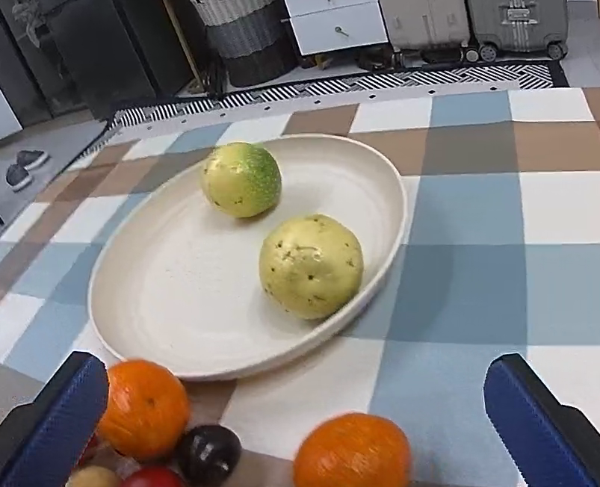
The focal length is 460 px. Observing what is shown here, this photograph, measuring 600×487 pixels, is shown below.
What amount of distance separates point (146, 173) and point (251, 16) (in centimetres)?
177.9

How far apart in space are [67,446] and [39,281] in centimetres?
35.6

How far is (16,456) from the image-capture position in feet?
0.211

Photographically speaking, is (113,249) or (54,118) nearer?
(113,249)

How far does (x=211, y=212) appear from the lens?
365 millimetres

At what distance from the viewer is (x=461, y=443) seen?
17.8 centimetres

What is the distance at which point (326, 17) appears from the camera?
181.4 centimetres

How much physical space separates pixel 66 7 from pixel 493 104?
8.316 ft

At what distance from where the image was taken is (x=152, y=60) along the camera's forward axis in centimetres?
222.8

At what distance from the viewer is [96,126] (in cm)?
255.5

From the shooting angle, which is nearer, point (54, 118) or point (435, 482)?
point (435, 482)

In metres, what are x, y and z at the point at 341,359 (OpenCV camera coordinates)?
(0.021, 0.060, 0.232)

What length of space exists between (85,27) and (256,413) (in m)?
2.577

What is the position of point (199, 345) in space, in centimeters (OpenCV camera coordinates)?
(-6.0, 6.1, 26.5)

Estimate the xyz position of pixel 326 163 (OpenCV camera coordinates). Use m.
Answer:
(0.020, -0.062, 0.351)

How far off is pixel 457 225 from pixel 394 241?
0.160ft

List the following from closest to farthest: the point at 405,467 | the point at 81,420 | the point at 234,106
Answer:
the point at 81,420, the point at 405,467, the point at 234,106

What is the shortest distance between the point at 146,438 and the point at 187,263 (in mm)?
164

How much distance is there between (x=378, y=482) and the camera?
0.149m

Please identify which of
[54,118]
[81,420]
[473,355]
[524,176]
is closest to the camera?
[81,420]

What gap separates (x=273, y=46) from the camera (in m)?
2.079

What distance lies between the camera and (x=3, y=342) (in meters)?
0.330
